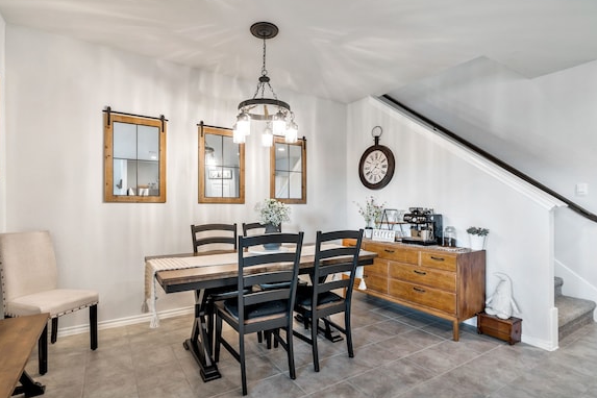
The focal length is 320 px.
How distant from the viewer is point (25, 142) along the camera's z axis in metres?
2.82

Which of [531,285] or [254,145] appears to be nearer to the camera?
[531,285]

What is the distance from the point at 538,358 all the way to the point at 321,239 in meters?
2.04

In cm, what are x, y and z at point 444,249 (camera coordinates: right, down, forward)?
(141, 49, 317)

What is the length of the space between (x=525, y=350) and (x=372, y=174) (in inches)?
103

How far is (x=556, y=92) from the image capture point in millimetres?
3648

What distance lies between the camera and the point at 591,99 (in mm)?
3420

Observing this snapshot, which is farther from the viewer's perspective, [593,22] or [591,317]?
[591,317]

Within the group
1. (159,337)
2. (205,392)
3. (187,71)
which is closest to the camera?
(205,392)

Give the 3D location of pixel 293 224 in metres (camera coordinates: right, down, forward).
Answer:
(-0.08, 0.36, 4.47)

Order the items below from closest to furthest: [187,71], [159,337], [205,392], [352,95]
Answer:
[205,392], [159,337], [187,71], [352,95]

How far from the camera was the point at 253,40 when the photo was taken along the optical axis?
10.0 feet

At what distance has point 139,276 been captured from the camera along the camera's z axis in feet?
10.9

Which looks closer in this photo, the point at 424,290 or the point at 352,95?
the point at 424,290

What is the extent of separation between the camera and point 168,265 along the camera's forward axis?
2.30 metres

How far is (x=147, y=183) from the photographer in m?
3.37

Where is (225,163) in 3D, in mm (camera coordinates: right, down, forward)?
(-883, -430, 3899)

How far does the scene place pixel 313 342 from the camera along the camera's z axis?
2.34m

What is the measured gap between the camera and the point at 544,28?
2808 millimetres

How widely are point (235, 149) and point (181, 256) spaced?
172 cm

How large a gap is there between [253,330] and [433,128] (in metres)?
3.67

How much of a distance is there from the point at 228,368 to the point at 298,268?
3.14 feet

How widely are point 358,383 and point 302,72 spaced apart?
321 centimetres
